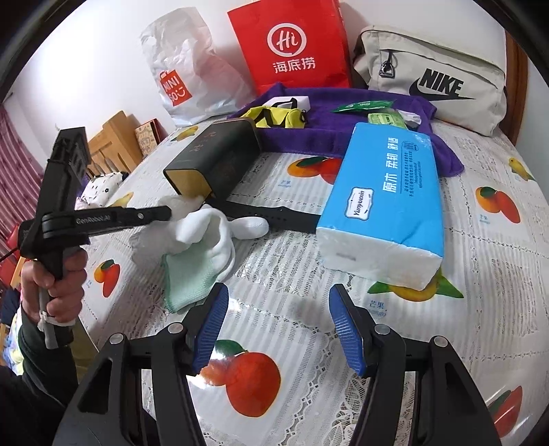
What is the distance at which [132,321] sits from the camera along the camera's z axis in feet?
0.589

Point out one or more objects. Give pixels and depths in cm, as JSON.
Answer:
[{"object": "blue tissue pack", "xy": [388, 199], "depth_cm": 12.6}, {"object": "pale green cloth", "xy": [187, 278], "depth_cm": 19.0}]

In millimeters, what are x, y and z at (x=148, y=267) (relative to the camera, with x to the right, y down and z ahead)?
(-158, 41, 221)

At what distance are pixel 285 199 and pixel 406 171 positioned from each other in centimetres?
13.3

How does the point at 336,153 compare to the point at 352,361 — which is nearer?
the point at 352,361

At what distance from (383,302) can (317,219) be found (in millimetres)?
100

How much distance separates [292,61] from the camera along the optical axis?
344 mm

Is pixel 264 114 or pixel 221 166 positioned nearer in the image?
pixel 221 166

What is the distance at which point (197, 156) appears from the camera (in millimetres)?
220

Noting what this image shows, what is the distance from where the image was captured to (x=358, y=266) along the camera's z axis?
0.483 ft

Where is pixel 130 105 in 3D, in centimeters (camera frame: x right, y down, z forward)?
(-67.7, -58.4, 65.6)

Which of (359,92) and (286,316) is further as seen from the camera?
(359,92)

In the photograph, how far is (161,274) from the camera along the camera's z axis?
8.20 inches

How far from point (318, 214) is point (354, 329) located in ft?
0.482

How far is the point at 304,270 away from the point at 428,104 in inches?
14.35

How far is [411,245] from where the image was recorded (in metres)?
0.108

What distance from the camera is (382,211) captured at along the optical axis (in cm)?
12.3

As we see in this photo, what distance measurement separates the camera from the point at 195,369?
61 millimetres
